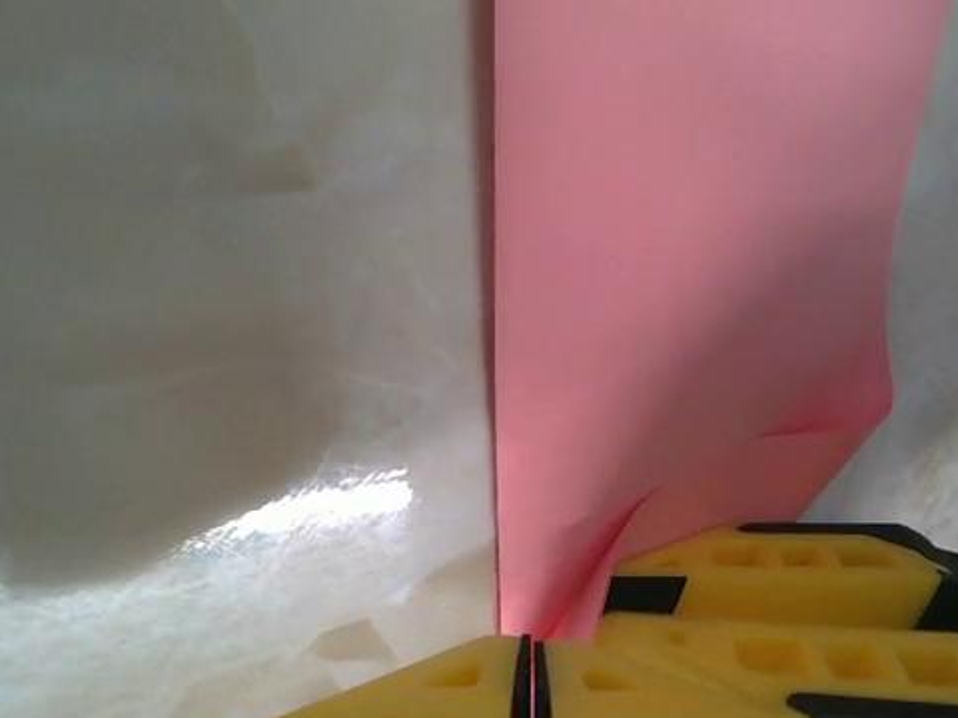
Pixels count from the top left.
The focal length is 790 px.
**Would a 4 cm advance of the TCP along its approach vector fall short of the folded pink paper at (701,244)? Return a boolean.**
true

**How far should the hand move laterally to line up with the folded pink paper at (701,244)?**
For the folded pink paper at (701,244): 1.1 in to the right.

